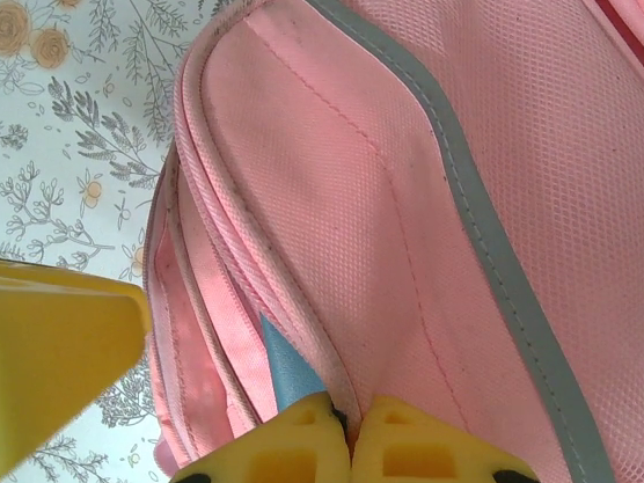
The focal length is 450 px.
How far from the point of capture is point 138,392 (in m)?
0.29

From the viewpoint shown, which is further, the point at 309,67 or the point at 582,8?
the point at 582,8

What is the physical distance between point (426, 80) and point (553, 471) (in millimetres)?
109

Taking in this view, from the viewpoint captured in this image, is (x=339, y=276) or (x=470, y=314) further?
(x=470, y=314)

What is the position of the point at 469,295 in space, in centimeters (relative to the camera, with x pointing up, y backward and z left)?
(-1.4, -11.6, -3.8)

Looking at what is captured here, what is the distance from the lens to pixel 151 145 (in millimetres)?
295

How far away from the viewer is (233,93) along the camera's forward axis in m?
0.10

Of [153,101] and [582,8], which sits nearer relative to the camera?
[582,8]

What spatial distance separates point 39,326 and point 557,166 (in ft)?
0.44

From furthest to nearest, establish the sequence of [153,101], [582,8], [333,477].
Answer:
[153,101] > [582,8] > [333,477]

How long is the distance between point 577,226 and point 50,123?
0.33 metres

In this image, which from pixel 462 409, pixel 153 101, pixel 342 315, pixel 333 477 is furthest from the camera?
pixel 153 101

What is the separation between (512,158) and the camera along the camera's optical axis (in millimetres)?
128

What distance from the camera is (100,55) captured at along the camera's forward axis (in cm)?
30.7

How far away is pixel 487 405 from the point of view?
0.360 feet

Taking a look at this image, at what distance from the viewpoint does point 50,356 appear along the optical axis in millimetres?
88

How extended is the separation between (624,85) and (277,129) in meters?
0.11

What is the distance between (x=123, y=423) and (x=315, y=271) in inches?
10.54

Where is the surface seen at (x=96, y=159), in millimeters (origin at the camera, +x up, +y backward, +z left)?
(54, -306, 149)

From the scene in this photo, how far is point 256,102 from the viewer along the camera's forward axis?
107mm

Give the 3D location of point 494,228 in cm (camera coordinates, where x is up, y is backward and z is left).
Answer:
(0.3, -11.9, -4.6)

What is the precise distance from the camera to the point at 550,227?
0.12m

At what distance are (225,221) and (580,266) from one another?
97 mm
